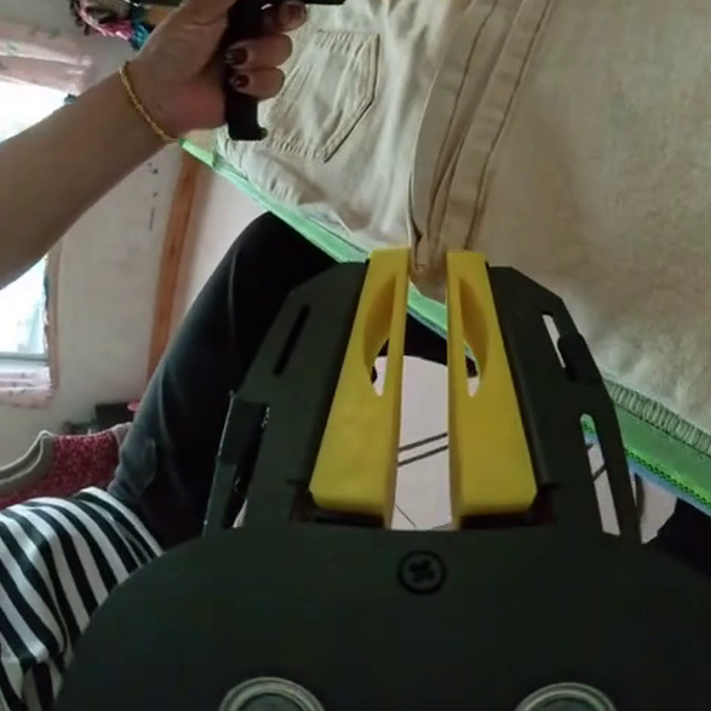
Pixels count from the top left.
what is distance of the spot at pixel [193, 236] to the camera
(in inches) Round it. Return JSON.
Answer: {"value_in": 156}
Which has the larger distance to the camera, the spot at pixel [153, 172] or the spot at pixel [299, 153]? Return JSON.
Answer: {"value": "spot at pixel [153, 172]"}
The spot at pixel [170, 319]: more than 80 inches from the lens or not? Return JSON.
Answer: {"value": true}
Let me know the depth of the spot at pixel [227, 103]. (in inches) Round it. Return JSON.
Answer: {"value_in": 9}
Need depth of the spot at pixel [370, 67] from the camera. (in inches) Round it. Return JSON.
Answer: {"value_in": 13}
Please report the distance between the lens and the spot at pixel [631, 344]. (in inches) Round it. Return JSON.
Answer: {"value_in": 7}
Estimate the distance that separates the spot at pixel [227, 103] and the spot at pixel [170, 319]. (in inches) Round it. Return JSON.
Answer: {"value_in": 179}
